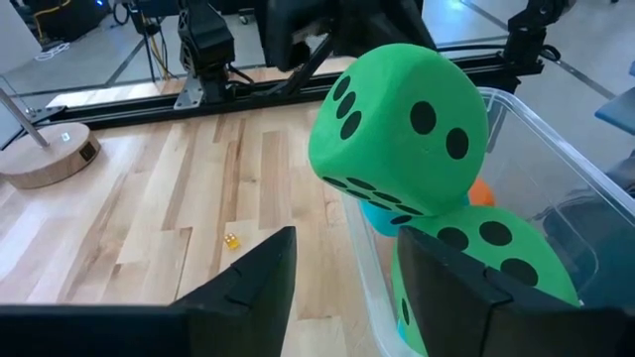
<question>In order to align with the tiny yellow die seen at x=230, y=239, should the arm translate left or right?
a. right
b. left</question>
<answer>b. left</answer>
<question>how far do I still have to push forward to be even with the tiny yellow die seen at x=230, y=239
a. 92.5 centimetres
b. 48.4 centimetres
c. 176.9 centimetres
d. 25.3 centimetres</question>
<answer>d. 25.3 centimetres</answer>
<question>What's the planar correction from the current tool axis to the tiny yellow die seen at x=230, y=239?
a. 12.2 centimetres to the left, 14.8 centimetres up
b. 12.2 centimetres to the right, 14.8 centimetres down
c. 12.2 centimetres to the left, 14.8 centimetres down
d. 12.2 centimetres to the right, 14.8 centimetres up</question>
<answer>c. 12.2 centimetres to the left, 14.8 centimetres down</answer>
